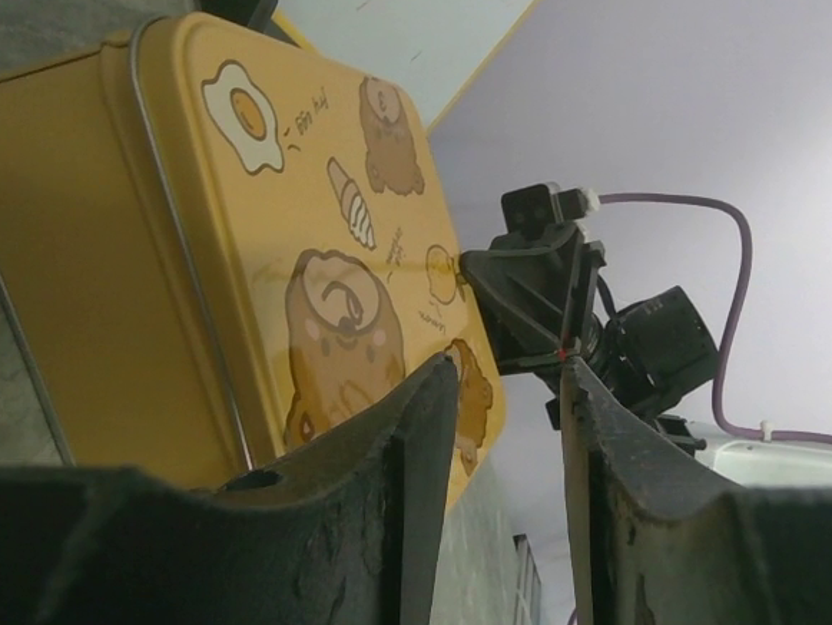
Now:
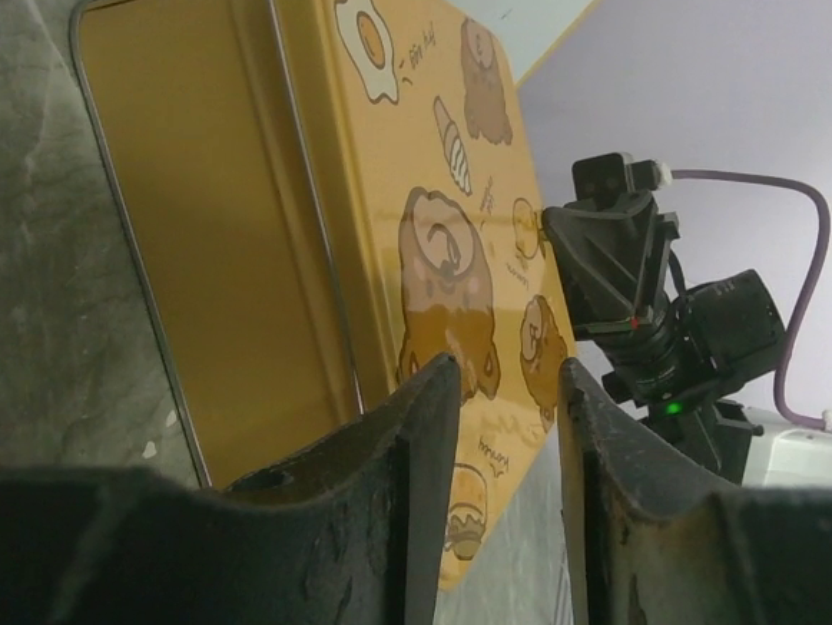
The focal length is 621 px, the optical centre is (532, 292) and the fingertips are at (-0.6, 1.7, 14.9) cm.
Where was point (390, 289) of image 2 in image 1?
[275, 355]
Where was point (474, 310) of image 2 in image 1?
[380, 362]
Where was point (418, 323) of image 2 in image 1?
[311, 383]
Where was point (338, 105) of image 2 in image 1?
[210, 186]
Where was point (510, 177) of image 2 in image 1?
[422, 225]
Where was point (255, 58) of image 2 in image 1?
[128, 138]
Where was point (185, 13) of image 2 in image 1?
[56, 95]
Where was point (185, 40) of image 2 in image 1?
[58, 122]
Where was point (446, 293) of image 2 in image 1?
[345, 349]
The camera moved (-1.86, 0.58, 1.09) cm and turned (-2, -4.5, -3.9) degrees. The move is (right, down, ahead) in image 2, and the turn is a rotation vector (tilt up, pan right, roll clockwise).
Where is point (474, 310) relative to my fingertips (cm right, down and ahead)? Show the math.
Match in image 1: (380, 362)
Lens distortion: small
With the camera's turn undone = (380, 362) rotated by (2, 4.5, 3.9) degrees = (428, 331)
Shift in x = 428 − 474 = -46 px
Pixels from centre = 428 − 532 = -104 px
Depth = (focal length × move right − pixels from centre × move ahead) / shift = (621 × (-1.86) − (-104) × 1.09) / (-46) = (-1155.06 − (-113.36)) / (-46) = -1041.7 / (-46) = 22.6 cm
Right of the camera = (x − centre x) × depth / focal length = (474 − 532) × 22.6 / 621 = -2.1 cm
Down from the camera = (y − centre y) × depth / focal length = (310 − 292) × 22.6 / 621 = 0.7 cm
From the fingertips = (right, down, depth) − fingertips = (-2.1, 0.7, 22.6) − (-0.6, 1.7, 14.9) = (-1.5, -1.0, 7.7) cm
If I closed now, would that point be between the fingertips? no
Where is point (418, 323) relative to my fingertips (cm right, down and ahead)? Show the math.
Match in image 1: (311, 383)
Lens distortion: small
With the camera's turn undone = (311, 383) rotated by (2, 4.5, 3.9) degrees = (361, 346)
Shift in x = 361 − 418 = -57 px
Pixels from centre = 361 − 532 = -171 px
Depth = (focal length × move right − pixels from centre × move ahead) / shift = (621 × (-1.86) − (-171) × 1.09) / (-57) = (-1155.06 − (-186.39)) / (-57) = -968.67 / (-57) = 17.0 cm
Right of the camera = (x − centre x) × depth / focal length = (418 − 532) × 17.0 / 621 = -3.1 cm
Down from the camera = (y − centre y) × depth / focal length = (323 − 292) × 17.0 / 621 = 0.8 cm
From the fingertips = (right, down, depth) − fingertips = (-3.1, 0.8, 17.0) − (-0.6, 1.7, 14.9) = (-2.5, -0.9, 2.1) cm
If I closed now, would that point be between the fingertips? no
